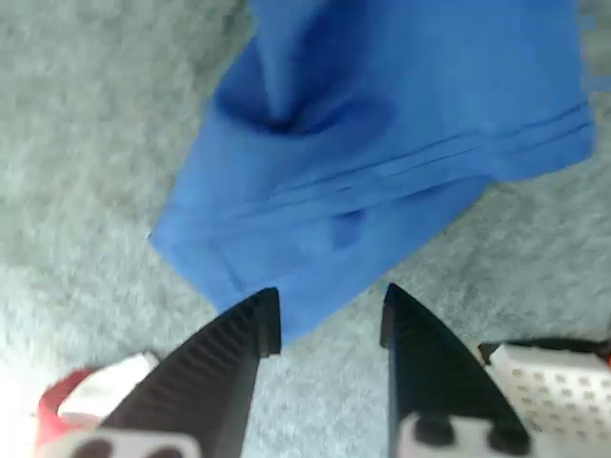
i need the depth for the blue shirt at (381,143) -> ~19.7cm.
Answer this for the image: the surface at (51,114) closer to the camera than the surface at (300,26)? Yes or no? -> No.
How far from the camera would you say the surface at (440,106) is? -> ~19.1cm.
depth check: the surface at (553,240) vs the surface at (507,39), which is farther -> The surface at (553,240).
